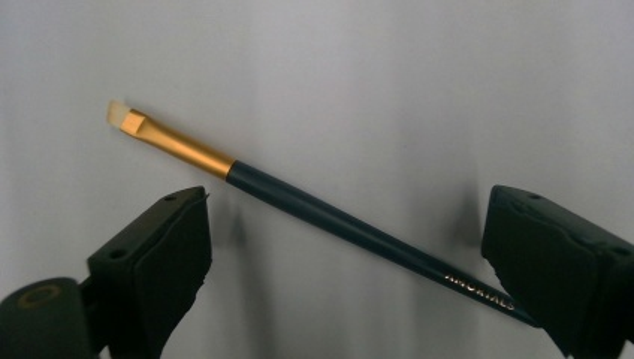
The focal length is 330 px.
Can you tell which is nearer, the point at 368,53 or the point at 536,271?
the point at 536,271

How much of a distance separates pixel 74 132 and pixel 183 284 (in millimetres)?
70

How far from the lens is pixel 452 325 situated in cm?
10.5

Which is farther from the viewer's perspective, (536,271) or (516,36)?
(516,36)

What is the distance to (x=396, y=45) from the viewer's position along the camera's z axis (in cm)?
10.1

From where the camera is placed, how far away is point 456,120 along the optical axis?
0.101 meters

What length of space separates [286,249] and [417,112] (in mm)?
60

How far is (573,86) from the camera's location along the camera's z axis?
100 millimetres

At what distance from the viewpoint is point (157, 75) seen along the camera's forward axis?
0.103 metres

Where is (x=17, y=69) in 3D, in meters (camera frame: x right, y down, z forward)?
(-0.096, -0.035, 0.104)

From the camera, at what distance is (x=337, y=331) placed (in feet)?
0.347

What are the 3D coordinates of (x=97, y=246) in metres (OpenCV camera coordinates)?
(-0.072, 0.022, 0.107)

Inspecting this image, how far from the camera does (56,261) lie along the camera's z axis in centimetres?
10.8

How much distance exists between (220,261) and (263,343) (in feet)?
0.101

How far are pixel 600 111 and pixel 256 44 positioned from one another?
109 mm

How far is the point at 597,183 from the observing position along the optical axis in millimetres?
101

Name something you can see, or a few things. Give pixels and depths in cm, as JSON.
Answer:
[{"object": "paintbrush", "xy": [329, 214], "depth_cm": 10.1}]
